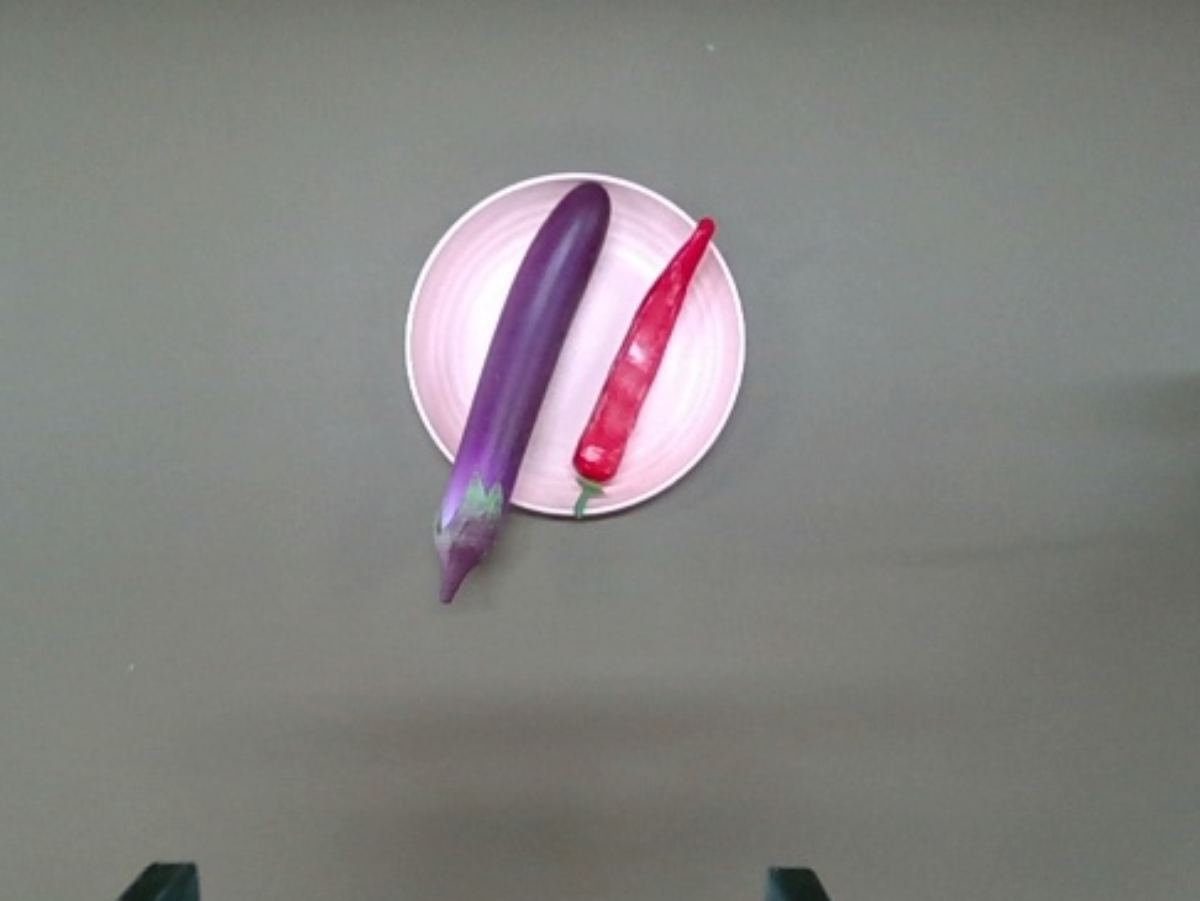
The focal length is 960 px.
Considering only the image's vertical axis, the way the purple eggplant lies from the red chili pepper is up.
Toward the purple eggplant near x=564, y=255, the pink plate near x=465, y=282 needs a camera-frame move of 0.058 m right, 0.006 m up and 0.035 m back.
